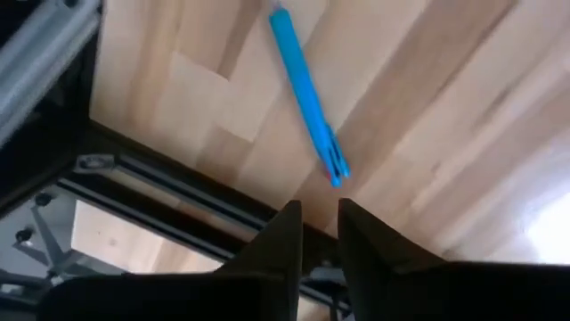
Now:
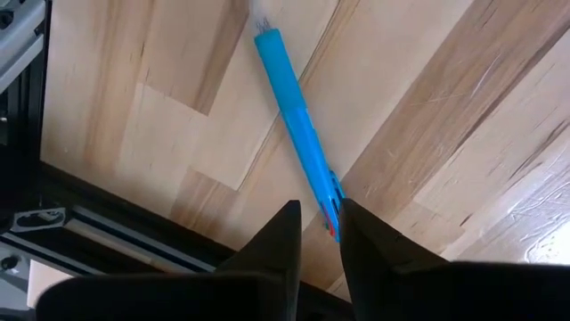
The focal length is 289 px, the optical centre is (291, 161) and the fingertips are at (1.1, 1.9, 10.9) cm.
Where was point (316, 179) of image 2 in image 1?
[316, 132]
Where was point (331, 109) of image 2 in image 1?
[328, 74]
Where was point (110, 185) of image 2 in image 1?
[147, 139]
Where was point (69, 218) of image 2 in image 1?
[116, 164]
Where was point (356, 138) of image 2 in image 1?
[348, 97]
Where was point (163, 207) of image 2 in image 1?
[189, 158]
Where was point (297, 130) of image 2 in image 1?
[302, 92]
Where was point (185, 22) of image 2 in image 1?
[213, 2]
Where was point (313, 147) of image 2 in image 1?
[314, 106]
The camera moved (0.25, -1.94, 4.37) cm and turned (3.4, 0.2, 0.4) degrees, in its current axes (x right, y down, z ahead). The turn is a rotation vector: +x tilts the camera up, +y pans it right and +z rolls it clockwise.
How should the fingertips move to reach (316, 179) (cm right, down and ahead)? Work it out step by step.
Match in image 1: (316, 132)
Lens distortion: small
Without the rotation = (316, 132) rotated by (-3.4, -0.2, -0.4) degrees = (315, 149)
Parallax in y = 149 - 179 = -30 px
Pixels from centre = 149 - 161 = -12 px
Depth = (focal length · move down - pixels from centre · move ahead) / parallax = (289 · (-1.94) - (-12) · 4.37) / (-30) = (-560.66 - (-52.44)) / (-30) = -508.22 / (-30) = 16.9 cm
Right of the camera = (x - centre x) · depth / focal length = (316 - 291) · 16.9 / 289 = 1.5 cm
Down from the camera = (y - centre y) · depth / focal length = (179 - 161) · 16.9 / 289 = 1.1 cm
From the fingertips = (right, down, depth) - fingertips = (1.5, 1.1, 16.9) - (1.1, 1.9, 10.9) = (0.4, -0.8, 6.0) cm
If I closed now, would that point be between the fingertips? no
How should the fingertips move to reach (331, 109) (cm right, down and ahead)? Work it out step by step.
Match in image 1: (328, 74)
Lens distortion: small
Without the rotation = (328, 74) rotated by (-3.4, -0.2, -0.4) degrees = (326, 92)
Parallax in y = 92 - 109 = -17 px
Pixels from centre = 92 - 161 = -69 px
Depth = (focal length · move down - pixels from centre · move ahead) / parallax = (289 · (-1.94) - (-69) · 4.37) / (-17) = (-560.66 - (-301.53)) / (-17) = -259.13 / (-17) = 15.2 cm
Right of the camera = (x - centre x) · depth / focal length = (331 - 291) · 15.2 / 289 = 2.1 cm
Down from the camera = (y - centre y) · depth / focal length = (109 - 161) · 15.2 / 289 = -2.7 cm
From the fingertips = (right, down, depth) - fingertips = (2.1, -2.7, 15.2) - (1.1, 1.9, 10.9) = (1.0, -4.6, 4.3) cm
If I closed now, would that point be between the fingertips? no
